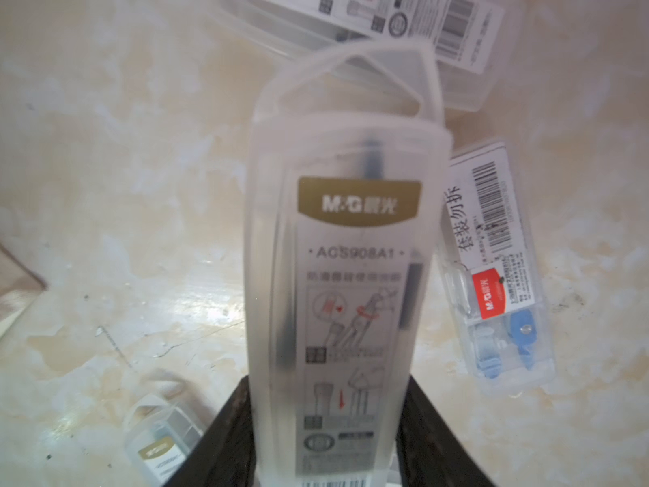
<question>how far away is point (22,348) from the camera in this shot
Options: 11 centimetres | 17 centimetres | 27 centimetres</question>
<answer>17 centimetres</answer>
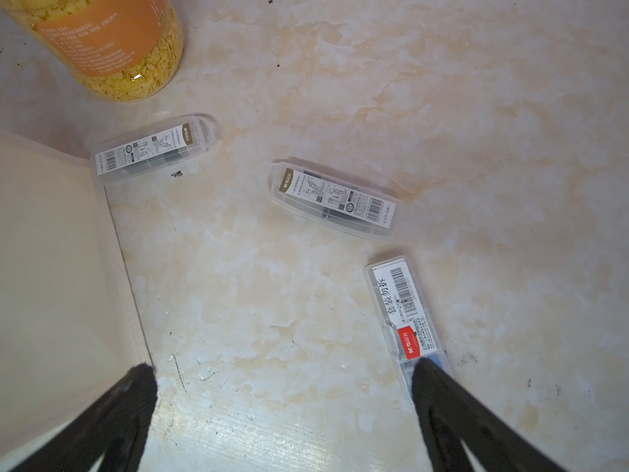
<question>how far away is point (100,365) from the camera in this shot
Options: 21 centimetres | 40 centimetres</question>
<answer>21 centimetres</answer>
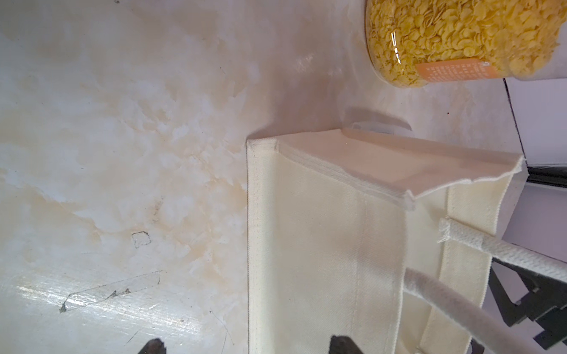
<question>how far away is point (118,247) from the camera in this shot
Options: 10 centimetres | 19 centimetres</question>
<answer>19 centimetres</answer>
